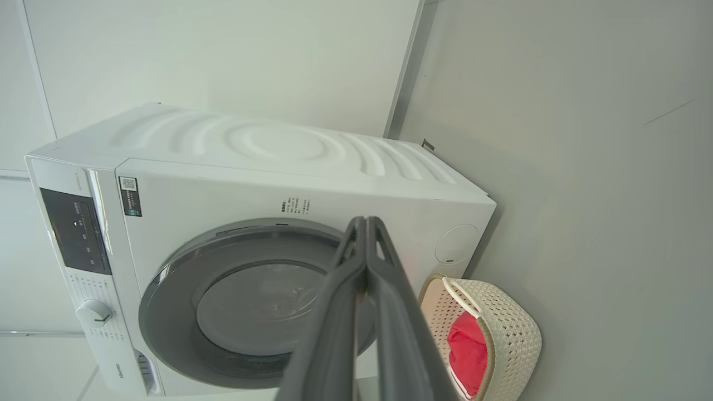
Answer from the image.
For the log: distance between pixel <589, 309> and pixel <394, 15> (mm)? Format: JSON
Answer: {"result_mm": 934}
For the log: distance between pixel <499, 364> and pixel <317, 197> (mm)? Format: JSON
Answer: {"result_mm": 383}
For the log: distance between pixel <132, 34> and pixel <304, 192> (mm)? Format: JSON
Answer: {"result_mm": 790}
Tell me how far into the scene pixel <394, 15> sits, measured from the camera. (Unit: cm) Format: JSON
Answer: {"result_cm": 84.9}
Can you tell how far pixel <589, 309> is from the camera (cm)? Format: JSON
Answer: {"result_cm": 40.5}
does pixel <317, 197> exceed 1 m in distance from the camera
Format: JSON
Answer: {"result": false}
